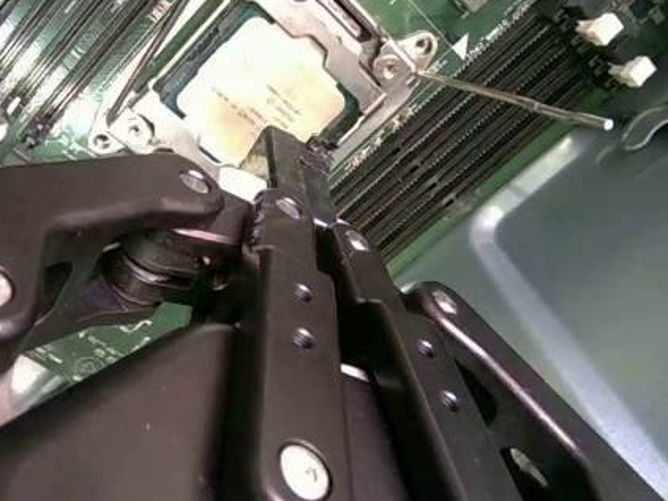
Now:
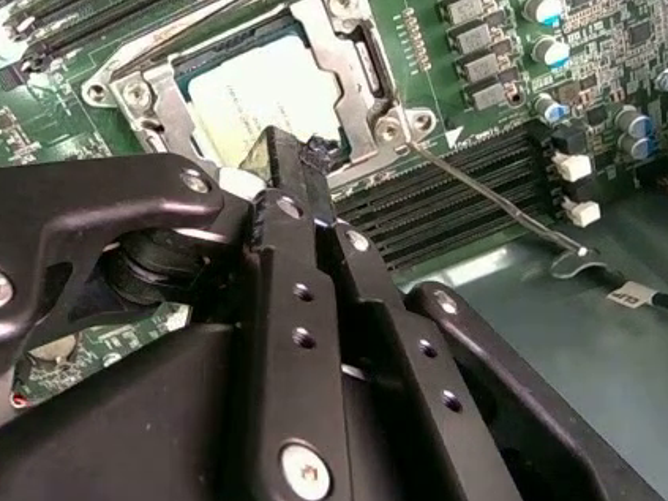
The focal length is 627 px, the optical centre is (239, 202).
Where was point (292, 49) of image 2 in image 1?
[259, 30]
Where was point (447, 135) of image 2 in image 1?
[454, 48]
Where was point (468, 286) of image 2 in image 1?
[544, 188]
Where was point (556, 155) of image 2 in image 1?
[579, 24]
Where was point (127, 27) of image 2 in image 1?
[102, 72]
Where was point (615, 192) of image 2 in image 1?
out of view
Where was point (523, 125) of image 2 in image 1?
[532, 7]
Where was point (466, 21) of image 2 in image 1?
out of view
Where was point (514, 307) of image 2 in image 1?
[594, 196]
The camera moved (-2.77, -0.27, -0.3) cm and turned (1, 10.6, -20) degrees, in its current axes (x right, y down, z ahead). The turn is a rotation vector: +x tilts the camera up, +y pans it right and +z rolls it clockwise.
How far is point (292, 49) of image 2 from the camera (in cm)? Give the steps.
In image 1: (259, 30)
Lens distortion: small
Corrected for the turn = (259, 30) rotated by (-1, -10.6, 20) degrees = (201, 38)
Shift in x = 201 − 292 = -91 px
Pixels from centre = 201 − 239 = -38 px
Depth = (focal length × move right − pixels from centre × move ahead) / shift = (627 × (-2.77) − (-38) × (-0.3)) / (-91) = (-1736.79 − 11.4) / (-91) = -1748.19 / (-91) = 19.2 cm
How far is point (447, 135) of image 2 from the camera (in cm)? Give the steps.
In image 1: (454, 48)
Lens distortion: small
Corrected for the turn = (454, 48) rotated by (-1, -10.6, 20) degrees = (368, 126)
Shift in x = 368 − 447 = -79 px
Pixels from centre = 368 − 239 = 129 px
Depth = (focal length × move right − pixels from centre × move ahead) / shift = (627 × (-2.77) − 129 × (-0.3)) / (-79) = (-1736.79 − (-38.7)) / (-79) = -1698.09 / (-79) = 21.5 cm
